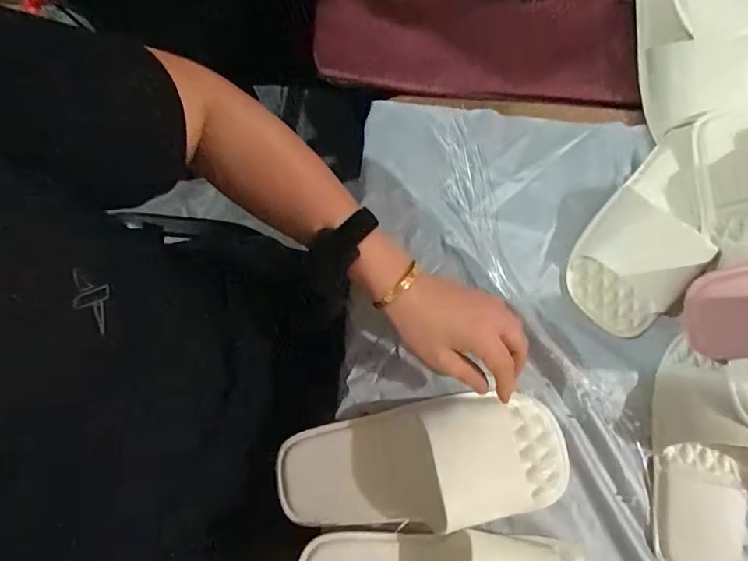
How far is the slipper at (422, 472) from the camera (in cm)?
46.9
